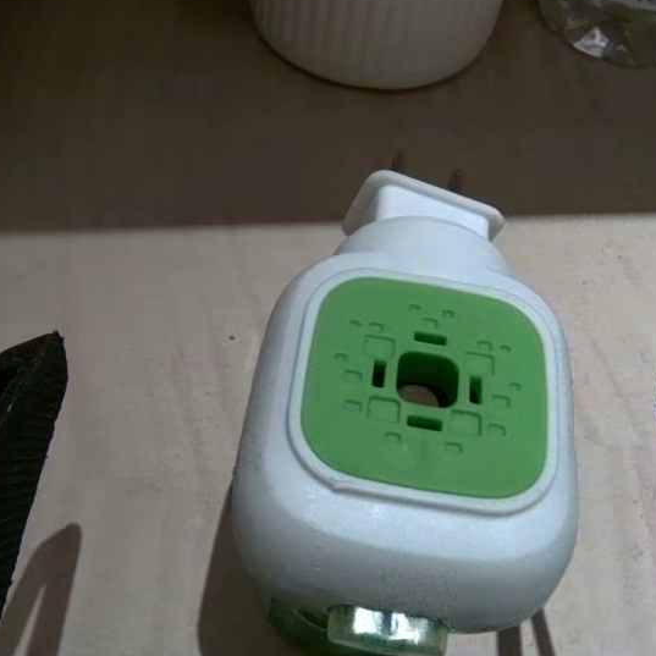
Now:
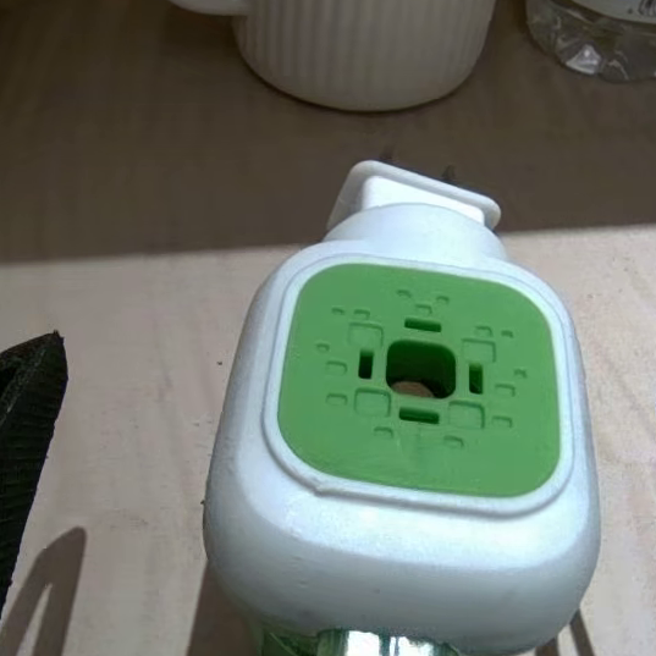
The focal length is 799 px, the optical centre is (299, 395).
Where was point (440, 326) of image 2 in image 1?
[445, 339]
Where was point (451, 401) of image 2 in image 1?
[453, 410]
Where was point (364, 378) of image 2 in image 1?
[377, 386]
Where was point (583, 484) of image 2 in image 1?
[565, 487]
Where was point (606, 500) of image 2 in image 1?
[586, 481]
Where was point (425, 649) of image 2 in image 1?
[421, 623]
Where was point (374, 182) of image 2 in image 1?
[388, 191]
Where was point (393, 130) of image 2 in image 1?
[402, 107]
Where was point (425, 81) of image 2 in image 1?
[436, 61]
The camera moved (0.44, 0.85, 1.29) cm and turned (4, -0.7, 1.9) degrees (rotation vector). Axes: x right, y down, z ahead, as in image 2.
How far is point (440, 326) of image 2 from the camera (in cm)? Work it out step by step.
In image 1: (445, 339)
Lens distortion: small
Corrected for the turn = (445, 339) rotated by (-4, 0.7, -1.9) degrees = (454, 390)
Parallax in y = 390 - 326 = 64 px
Pixels from centre = 390 - 395 = -5 px
Depth = (focal length * move down - pixels from centre * move ahead) / parallax = (799 * 0.85 - (-5) * 1.29) / 64 = (679.15 - (-6.45)) / 64 = 685.6 / 64 = 10.7 cm
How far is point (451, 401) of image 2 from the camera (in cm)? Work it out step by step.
In image 1: (453, 410)
Lens distortion: small
Corrected for the turn = (453, 410) rotated by (-4, 0.7, -1.9) degrees = (465, 461)
Parallax in y = 461 - 401 = 60 px
Pixels from centre = 461 - 395 = 66 px
Depth = (focal length * move down - pixels from centre * move ahead) / parallax = (799 * 0.85 - 66 * 1.29) / 60 = (679.15 - 85.14) / 60 = 594.01 / 60 = 9.9 cm
